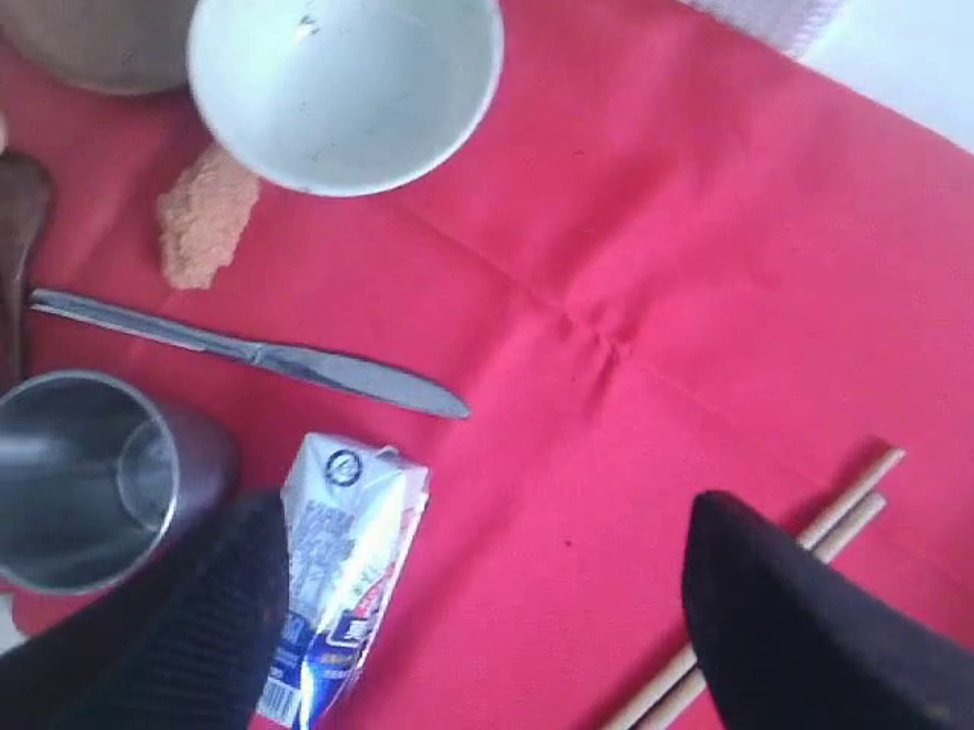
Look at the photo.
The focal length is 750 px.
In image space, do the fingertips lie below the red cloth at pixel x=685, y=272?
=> yes
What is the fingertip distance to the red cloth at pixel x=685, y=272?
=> 9 inches
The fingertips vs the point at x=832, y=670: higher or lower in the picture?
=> higher
